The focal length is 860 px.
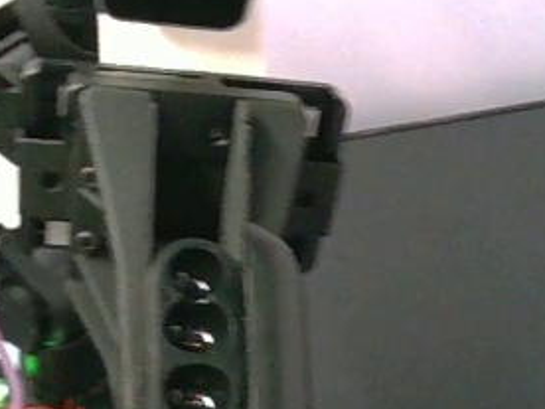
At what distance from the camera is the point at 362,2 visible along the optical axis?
799 millimetres

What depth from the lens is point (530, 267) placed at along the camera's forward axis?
664 mm

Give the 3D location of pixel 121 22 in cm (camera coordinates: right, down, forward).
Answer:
(-4.3, -5.1, 24.3)

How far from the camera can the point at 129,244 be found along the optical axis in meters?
0.218

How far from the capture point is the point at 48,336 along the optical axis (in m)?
0.494

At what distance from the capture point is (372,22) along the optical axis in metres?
0.812

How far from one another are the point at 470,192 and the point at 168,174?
20.85 inches

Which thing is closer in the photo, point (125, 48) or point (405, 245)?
point (125, 48)

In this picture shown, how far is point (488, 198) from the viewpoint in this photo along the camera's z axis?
73.2 cm

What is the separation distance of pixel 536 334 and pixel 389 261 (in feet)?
0.403

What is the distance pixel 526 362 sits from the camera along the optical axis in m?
0.591

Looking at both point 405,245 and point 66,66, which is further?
point 405,245

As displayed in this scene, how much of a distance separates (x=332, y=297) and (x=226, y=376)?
452mm

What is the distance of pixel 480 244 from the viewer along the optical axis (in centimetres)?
68.8

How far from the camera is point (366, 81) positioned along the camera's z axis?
847 millimetres

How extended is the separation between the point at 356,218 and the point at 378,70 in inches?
7.36

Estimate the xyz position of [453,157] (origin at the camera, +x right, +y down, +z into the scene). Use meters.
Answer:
(0.157, -0.040, 0.781)

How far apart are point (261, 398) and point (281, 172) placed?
75 mm

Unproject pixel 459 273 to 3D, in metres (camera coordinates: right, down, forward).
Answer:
(0.139, 0.054, 0.662)

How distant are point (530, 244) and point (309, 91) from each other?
1.505ft
